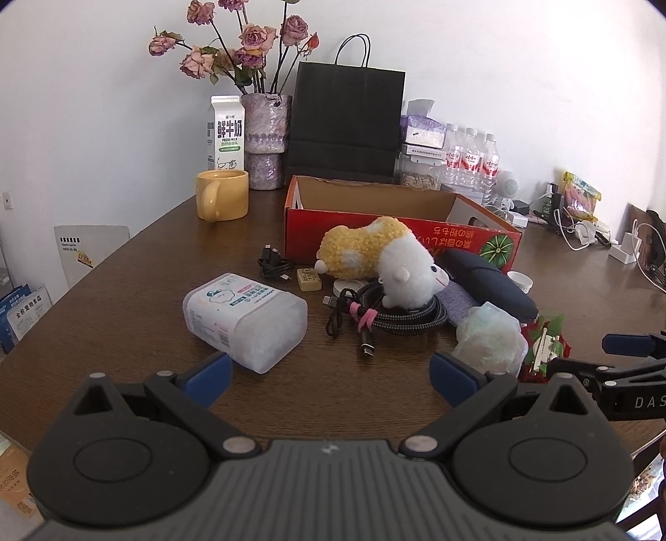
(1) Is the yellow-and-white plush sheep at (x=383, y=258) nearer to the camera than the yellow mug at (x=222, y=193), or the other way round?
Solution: yellow-and-white plush sheep
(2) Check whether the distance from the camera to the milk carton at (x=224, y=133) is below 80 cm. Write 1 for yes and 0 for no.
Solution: 1
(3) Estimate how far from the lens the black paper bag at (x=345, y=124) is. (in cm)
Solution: 66.3
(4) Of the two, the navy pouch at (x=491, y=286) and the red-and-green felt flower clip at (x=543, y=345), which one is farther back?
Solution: navy pouch
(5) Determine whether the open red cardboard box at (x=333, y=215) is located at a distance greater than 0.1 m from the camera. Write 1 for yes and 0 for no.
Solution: 1
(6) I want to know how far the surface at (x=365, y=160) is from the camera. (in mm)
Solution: 697
